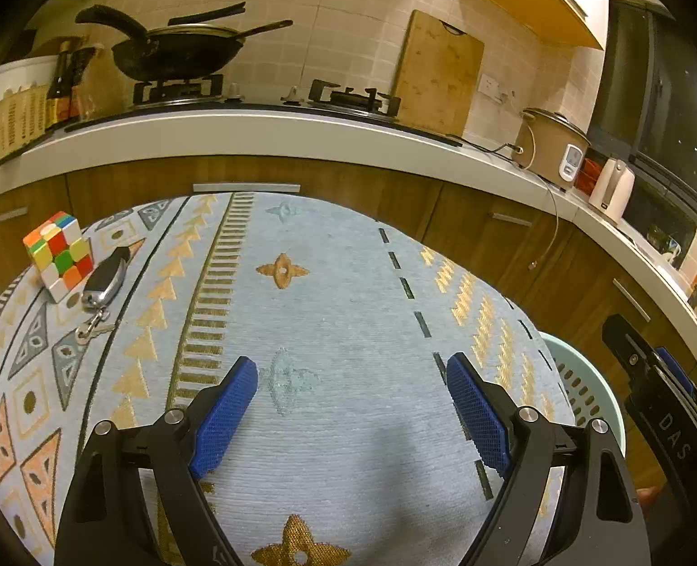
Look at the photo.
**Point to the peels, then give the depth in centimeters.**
I can't find the peels in this picture.

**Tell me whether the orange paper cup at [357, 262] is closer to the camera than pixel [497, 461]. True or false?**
I don't see any orange paper cup in this image.

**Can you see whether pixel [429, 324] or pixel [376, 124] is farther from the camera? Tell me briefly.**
The more distant is pixel [376, 124].

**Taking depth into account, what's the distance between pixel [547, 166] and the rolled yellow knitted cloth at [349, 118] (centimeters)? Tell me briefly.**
The camera can't see the rolled yellow knitted cloth from here.

